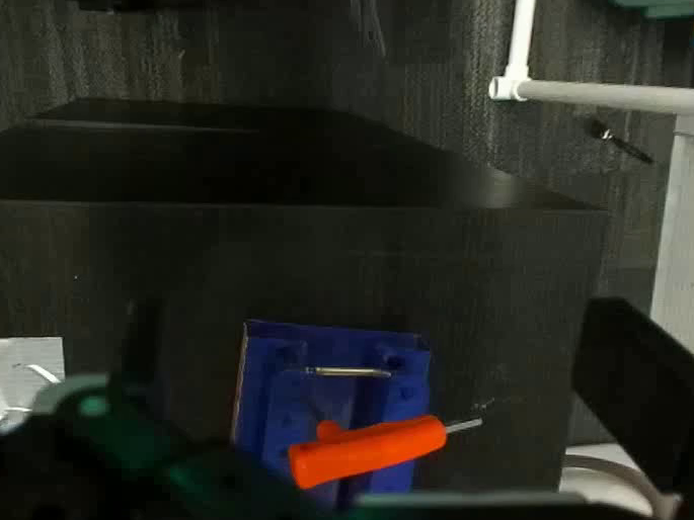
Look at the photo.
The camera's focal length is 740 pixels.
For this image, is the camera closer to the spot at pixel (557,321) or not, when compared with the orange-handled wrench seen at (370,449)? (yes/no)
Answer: no
